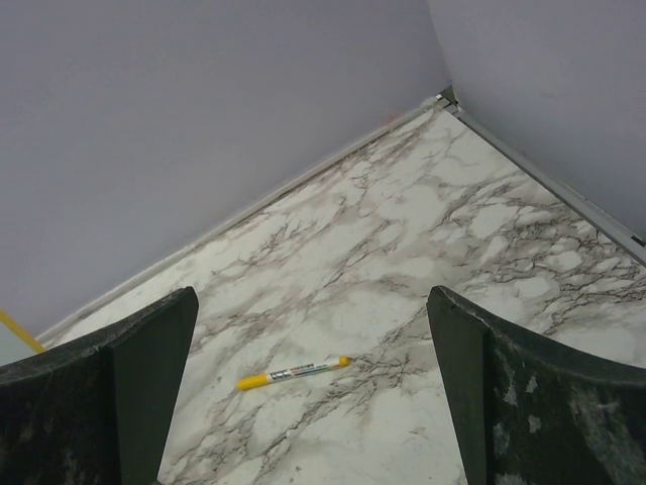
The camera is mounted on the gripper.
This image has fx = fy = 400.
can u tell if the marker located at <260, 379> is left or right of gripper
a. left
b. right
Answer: a
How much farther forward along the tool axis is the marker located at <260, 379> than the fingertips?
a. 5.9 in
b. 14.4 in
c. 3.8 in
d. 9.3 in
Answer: c
